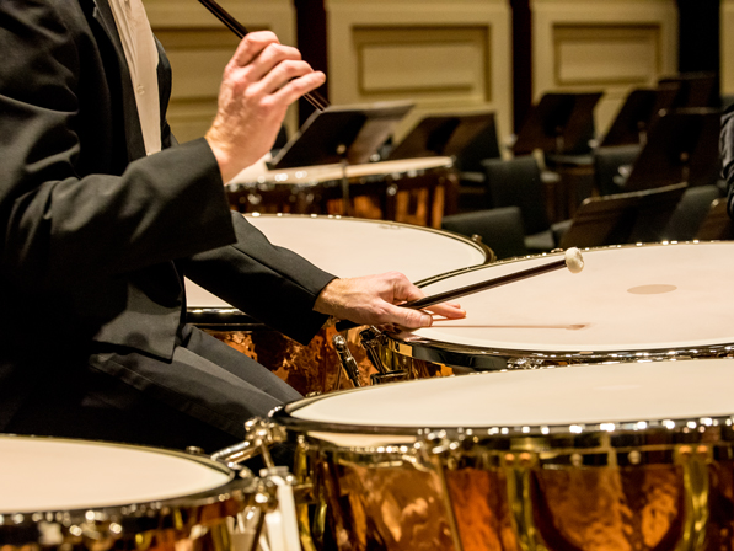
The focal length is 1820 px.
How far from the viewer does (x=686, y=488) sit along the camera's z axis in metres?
1.63

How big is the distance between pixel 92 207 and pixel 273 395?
2.72ft

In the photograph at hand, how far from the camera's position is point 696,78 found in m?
12.9

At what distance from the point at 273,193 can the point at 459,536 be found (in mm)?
5168

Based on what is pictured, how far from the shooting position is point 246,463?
234 cm

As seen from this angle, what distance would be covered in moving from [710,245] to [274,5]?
7.92 meters

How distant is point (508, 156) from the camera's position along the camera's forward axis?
1337 cm

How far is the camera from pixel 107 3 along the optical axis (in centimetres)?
233

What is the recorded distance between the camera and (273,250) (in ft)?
9.52

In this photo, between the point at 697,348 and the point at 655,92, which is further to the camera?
the point at 655,92

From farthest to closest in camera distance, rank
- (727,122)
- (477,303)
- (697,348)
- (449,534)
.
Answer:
(727,122) > (477,303) > (697,348) > (449,534)

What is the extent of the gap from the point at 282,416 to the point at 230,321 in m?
1.43

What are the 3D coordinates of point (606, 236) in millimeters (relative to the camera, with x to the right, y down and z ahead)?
(659, -106, 5011)

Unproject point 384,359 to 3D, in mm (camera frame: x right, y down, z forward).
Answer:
(26, 127, 2752)

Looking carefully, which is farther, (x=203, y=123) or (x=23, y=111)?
(x=203, y=123)

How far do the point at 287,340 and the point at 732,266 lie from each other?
810mm

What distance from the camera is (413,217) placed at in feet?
25.2

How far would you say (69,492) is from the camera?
4.99 feet

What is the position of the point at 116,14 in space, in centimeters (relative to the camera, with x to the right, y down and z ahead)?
(-32, -34, 234)

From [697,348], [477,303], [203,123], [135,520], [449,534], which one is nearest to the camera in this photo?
[135,520]

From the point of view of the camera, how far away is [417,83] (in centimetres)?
1294

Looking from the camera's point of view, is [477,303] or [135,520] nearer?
[135,520]

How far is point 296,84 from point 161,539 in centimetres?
73
